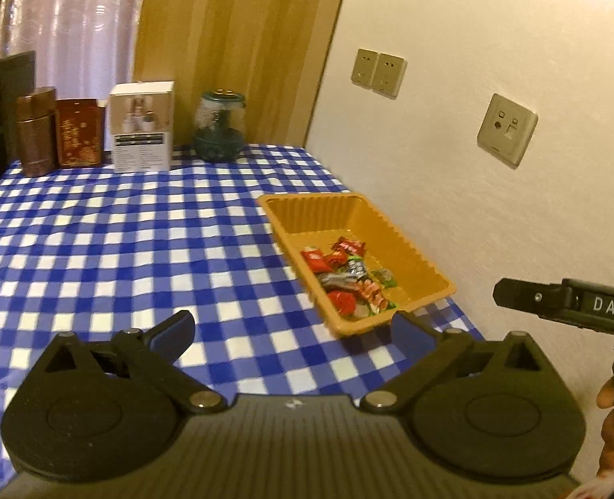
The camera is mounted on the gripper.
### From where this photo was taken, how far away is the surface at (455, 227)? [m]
0.468 m

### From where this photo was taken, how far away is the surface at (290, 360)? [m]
0.330 m

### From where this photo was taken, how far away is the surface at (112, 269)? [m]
0.362 m

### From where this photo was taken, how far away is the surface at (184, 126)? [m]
0.685 m

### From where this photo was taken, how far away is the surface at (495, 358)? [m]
0.070 m

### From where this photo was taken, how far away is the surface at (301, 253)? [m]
0.447 m

